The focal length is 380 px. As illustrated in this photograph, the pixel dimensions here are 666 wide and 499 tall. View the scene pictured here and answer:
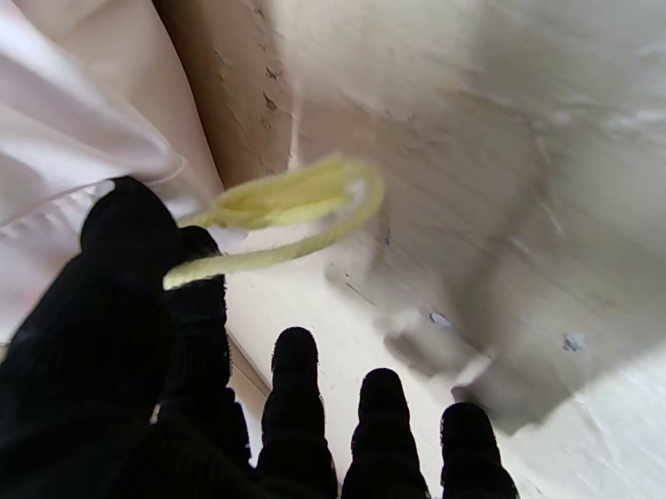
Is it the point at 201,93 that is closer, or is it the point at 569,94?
the point at 569,94

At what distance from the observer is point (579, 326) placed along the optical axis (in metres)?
0.102

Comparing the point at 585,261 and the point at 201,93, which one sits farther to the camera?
the point at 201,93

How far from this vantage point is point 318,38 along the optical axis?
5.01 inches

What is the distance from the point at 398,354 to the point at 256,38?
15.1cm

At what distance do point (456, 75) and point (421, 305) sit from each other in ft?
0.276

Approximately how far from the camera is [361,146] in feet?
0.439

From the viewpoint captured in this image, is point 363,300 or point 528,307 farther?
point 363,300

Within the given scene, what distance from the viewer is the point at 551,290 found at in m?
0.104

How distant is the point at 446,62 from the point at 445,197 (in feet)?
0.122

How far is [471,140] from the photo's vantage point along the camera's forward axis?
0.334 feet

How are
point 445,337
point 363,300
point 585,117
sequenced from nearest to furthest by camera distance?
1. point 585,117
2. point 445,337
3. point 363,300

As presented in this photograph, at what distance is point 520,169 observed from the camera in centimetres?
9.5

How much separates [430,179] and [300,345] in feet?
0.239

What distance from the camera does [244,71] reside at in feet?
0.562

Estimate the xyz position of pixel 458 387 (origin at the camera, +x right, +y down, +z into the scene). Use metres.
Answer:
(0.050, 0.056, 0.155)

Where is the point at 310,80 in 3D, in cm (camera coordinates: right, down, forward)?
(-0.8, -6.2, 13.9)

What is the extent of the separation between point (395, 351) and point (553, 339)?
0.081m

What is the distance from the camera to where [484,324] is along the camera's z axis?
128mm

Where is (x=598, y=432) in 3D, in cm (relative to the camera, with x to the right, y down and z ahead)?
(7.7, 5.4, 11.3)

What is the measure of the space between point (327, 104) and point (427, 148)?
45 mm

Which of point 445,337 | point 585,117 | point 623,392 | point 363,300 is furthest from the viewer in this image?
point 363,300

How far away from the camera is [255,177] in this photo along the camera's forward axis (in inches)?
8.31
